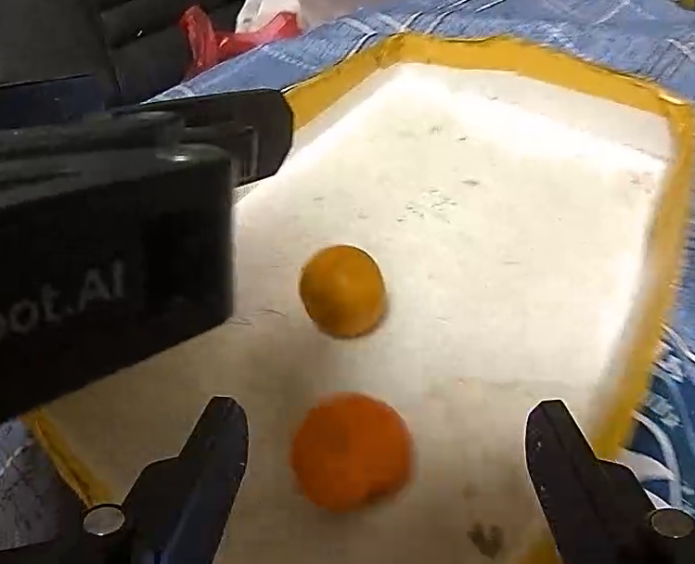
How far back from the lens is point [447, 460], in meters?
0.176
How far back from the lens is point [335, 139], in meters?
0.300
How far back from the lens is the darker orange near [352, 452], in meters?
0.158
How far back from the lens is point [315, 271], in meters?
0.203
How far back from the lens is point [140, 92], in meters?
0.864
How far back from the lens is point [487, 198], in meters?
0.264
